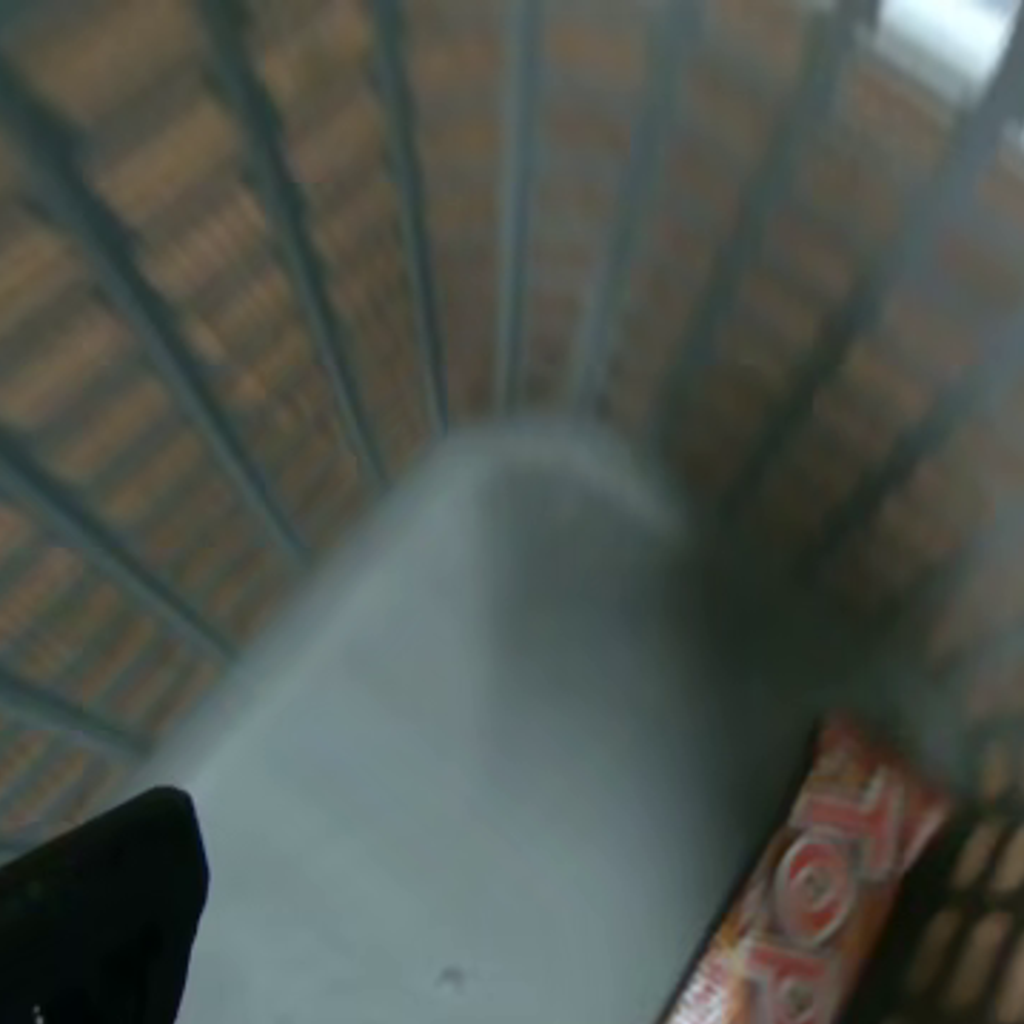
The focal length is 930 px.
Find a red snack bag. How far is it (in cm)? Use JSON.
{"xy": [774, 979], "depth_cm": 28.2}
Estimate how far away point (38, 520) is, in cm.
18.2
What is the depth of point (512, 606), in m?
0.332
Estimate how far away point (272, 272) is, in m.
0.199
